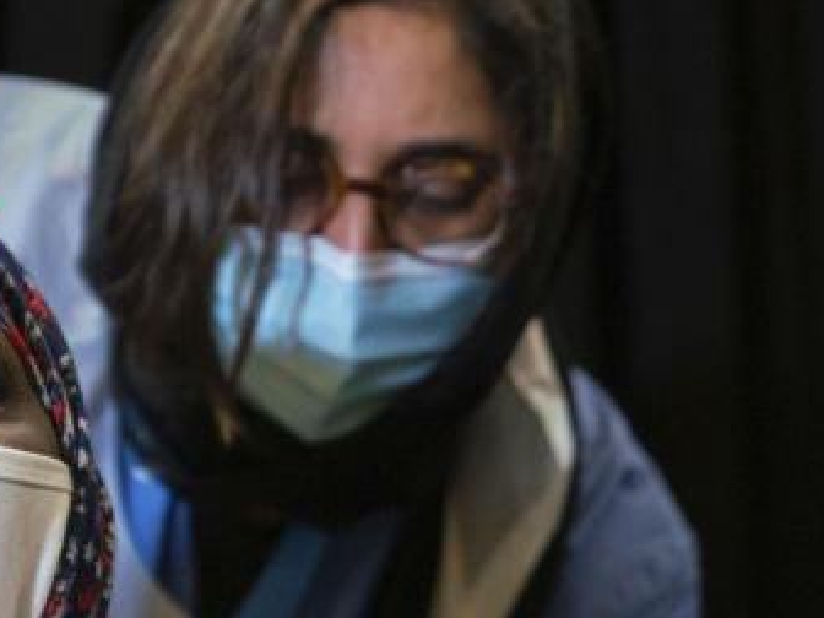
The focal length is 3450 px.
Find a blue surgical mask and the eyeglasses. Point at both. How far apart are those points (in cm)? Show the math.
Blue surgical mask: at (339, 327), depth ≈ 159.6 cm
Eyeglasses: at (405, 199), depth ≈ 160.1 cm
Offset in the image plane ≈ 6.7 cm
Depth offset = 160.1 - 159.6 = 0.5 cm
Total distance = sqrt(offset in the image plane^2 + depth offset^2) = sqrt(6.7^2 + 0.5^2) = 6.7 cm
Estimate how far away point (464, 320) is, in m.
1.614
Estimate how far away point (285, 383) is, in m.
1.632
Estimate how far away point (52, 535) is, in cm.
126.0
